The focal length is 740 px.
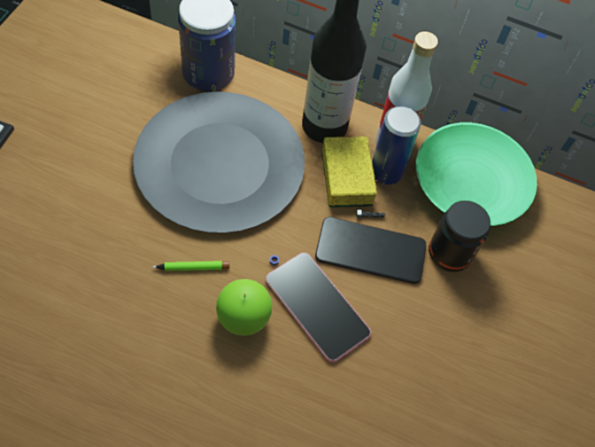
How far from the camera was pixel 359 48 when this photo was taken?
1.020 metres

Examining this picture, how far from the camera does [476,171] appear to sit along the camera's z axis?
1173mm

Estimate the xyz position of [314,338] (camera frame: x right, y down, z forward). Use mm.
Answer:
(24, 156, 1006)

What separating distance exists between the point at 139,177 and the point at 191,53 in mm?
209

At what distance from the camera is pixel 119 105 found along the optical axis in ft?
3.890

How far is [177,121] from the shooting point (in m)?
1.166

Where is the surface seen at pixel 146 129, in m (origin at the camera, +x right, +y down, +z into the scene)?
(-0.233, -0.144, 1.148)

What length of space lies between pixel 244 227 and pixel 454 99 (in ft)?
2.453

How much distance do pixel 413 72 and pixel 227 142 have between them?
315 mm

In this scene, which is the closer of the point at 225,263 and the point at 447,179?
the point at 225,263

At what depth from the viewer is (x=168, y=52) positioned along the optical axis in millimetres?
1249

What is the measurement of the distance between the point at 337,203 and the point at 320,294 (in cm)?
15.1

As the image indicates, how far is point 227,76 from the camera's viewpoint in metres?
1.200

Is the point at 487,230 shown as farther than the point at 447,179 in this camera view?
No

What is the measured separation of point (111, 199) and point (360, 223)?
37.3cm

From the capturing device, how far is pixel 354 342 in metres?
1.007

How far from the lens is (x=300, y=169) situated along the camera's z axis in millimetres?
1134

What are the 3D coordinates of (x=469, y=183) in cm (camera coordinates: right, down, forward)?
(27.2, -6.4, 116.1)

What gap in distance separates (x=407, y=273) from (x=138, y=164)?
1.418 ft

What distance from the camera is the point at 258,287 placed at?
3.206 feet
